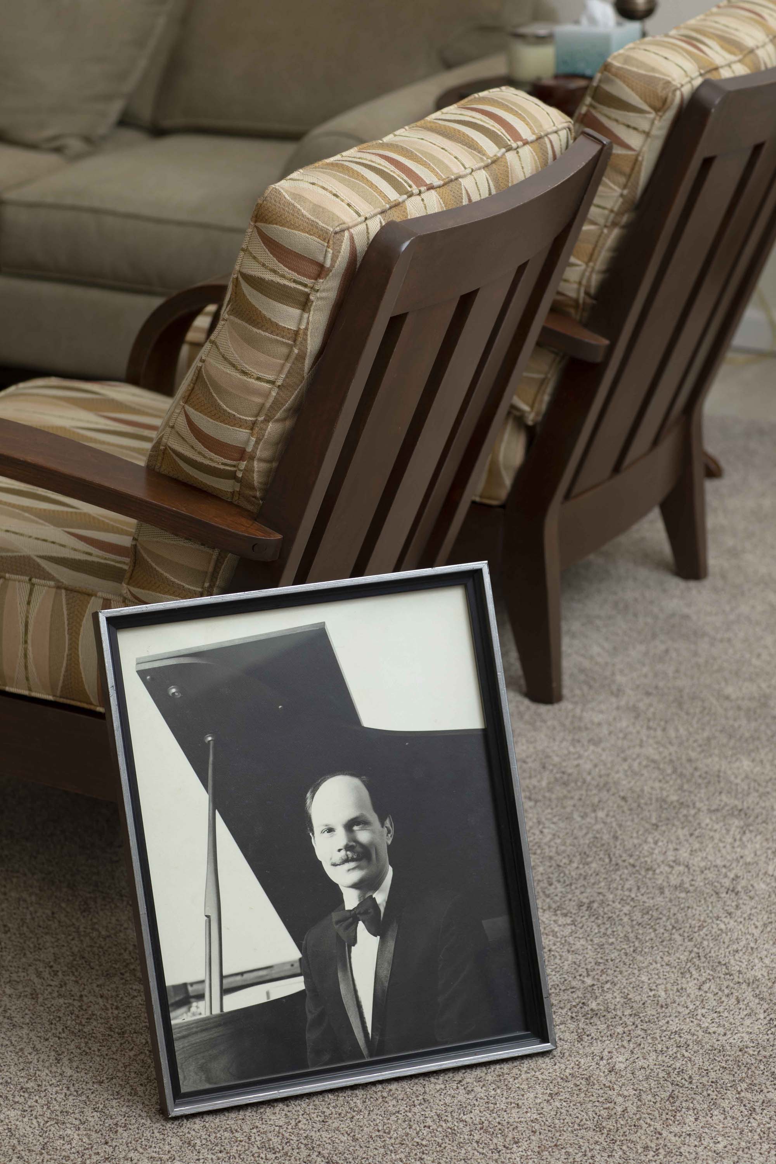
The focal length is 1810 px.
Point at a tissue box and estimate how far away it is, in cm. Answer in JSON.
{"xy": [591, 45], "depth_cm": 298.1}
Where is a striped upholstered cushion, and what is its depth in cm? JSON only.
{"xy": [310, 295], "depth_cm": 167.5}
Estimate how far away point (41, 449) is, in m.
1.819
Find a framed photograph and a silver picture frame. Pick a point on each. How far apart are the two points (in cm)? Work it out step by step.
Framed photograph: pixel (326, 834), depth ~ 179.6 cm
Silver picture frame: pixel (203, 763), depth ~ 177.2 cm
Offset in the image plane ~ 14.0 cm
Depth offset = 179.6 - 177.2 = 2.4 cm
Straight-line distance = sqrt(offset in the image plane**2 + depth offset**2) = sqrt(14.0**2 + 2.4**2) = 14.2 cm
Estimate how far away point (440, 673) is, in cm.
182.7
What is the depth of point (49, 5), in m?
3.711
